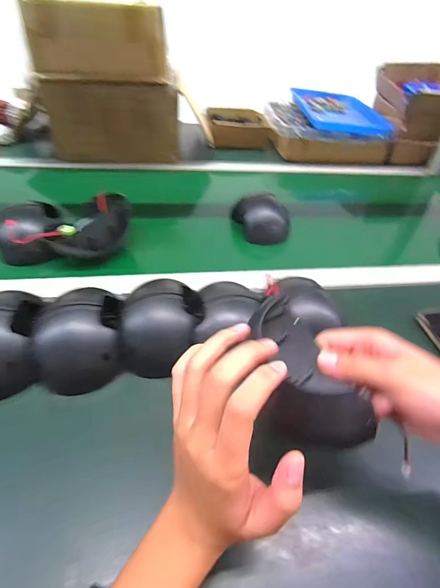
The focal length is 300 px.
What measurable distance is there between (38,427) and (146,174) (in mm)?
676

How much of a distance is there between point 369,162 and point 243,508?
3.016ft

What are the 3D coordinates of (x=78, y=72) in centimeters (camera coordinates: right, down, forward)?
(-30.2, -48.2, 62.9)

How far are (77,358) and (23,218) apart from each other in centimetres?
28.4

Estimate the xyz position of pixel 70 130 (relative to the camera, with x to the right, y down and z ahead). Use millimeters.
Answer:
(-355, -395, 711)

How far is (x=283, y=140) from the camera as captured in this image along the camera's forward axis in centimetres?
79.7

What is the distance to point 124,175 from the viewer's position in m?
0.86

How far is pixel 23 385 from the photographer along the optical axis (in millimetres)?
344

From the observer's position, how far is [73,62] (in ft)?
2.02

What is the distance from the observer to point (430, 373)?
19.0 cm

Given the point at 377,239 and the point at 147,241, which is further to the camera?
the point at 377,239

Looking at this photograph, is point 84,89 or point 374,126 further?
point 374,126

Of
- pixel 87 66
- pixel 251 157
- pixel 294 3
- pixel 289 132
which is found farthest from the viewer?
pixel 294 3

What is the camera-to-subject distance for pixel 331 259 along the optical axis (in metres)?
1.15

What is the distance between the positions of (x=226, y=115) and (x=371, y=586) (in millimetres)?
1074

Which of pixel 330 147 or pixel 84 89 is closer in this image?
pixel 84 89

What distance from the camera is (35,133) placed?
83.7cm

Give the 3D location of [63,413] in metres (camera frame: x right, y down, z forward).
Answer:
(-0.332, 0.249, 0.690)

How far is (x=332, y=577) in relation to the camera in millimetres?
246

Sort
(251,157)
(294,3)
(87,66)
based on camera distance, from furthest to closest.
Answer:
(294,3) > (251,157) > (87,66)

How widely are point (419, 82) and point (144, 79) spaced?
2.516 ft

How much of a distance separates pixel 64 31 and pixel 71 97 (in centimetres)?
11.9

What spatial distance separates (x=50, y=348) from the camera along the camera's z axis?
13.33 inches
